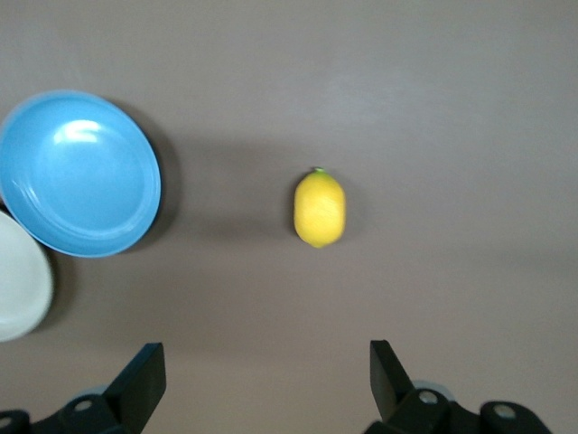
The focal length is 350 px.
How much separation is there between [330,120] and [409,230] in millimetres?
170

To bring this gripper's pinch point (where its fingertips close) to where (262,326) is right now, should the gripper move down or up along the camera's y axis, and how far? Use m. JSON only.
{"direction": "down", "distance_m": 0.090}

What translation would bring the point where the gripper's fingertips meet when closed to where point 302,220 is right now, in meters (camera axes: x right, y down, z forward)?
(0.024, -0.058, 0.226)

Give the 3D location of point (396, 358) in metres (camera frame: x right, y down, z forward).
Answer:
(0.040, 0.053, 0.131)

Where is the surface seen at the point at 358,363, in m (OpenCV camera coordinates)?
(0.096, 0.204, 0.493)

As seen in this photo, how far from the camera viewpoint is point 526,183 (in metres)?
0.43

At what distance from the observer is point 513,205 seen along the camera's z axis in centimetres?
43.4

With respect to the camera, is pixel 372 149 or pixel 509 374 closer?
pixel 372 149

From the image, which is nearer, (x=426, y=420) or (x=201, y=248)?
(x=426, y=420)

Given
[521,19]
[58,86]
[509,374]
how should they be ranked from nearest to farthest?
1. [521,19]
2. [58,86]
3. [509,374]

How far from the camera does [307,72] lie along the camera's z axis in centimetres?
40.3

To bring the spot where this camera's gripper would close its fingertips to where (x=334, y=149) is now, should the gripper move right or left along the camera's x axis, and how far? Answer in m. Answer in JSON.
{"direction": "right", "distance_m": 0.063}

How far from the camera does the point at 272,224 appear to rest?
17.63 inches

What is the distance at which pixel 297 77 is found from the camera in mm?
404

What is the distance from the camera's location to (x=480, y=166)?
0.42 meters

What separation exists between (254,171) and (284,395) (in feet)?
1.08

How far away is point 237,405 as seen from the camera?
0.52 metres

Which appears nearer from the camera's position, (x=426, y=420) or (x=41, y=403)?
(x=426, y=420)

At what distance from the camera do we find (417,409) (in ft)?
0.33

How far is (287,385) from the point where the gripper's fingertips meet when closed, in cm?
38.6

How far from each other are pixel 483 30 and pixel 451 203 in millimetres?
199

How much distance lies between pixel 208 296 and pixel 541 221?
1.451ft

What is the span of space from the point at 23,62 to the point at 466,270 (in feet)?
1.98

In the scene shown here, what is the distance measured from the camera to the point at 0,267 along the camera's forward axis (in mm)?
463

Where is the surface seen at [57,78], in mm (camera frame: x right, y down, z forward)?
(-277, -166, 410)

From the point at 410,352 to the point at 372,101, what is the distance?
0.34m

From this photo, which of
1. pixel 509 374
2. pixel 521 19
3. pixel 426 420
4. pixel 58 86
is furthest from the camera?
pixel 509 374
